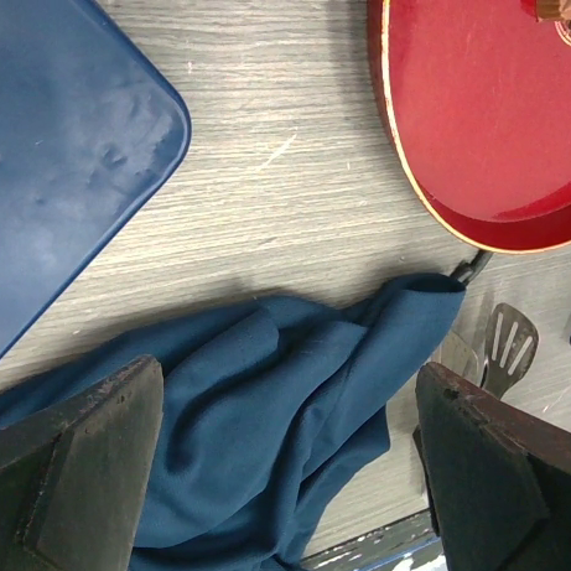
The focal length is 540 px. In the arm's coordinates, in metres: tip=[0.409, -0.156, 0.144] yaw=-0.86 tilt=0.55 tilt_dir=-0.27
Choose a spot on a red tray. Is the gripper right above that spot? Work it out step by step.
Red tray: at (545, 123)
Where the gripper would land: (166, 206)
Error right in the image ≈ 0.230 m
Error up in the image ≈ 0.012 m
Image right, in the arm's axes = (cos(yaw), sin(yaw)) = (cos(-0.86), sin(-0.86)) = (0.652, -0.758)
Image up, in the arm's axes = (-sin(yaw), cos(yaw)) = (0.758, 0.652)
Move = error right × image right + error up × image up = 0.230 × (0.652, -0.758) + 0.012 × (0.758, 0.652) = (0.159, -0.167) m
Target = tip + move = (0.409, -0.156) + (0.159, -0.167) = (0.568, -0.323) m
Length of the move = √(0.159² + (-0.167)²) = 0.231 m
Lined up (within 0.02 m)? 0.231 ≥ 0.02, so no
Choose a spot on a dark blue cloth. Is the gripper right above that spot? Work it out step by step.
Dark blue cloth: at (286, 368)
Where the gripper would land: (166, 206)
Error right in the image ≈ 0.045 m
Error up in the image ≈ -0.089 m
Image right, in the arm's axes = (cos(yaw), sin(yaw)) = (cos(-0.86), sin(-0.86)) = (0.652, -0.758)
Image up, in the arm's axes = (-sin(yaw), cos(yaw)) = (0.758, 0.652)
Move = error right × image right + error up × image up = 0.045 × (0.652, -0.758) + (-0.089) × (0.758, 0.652) = (-0.038, -0.092) m
Target = tip + move = (0.409, -0.156) + (-0.038, -0.092) = (0.371, -0.248) m
Length of the move = √((-0.038)² + (-0.092)²) = 0.100 m
Lined up (within 0.02 m)? 0.100 ≥ 0.02, so no
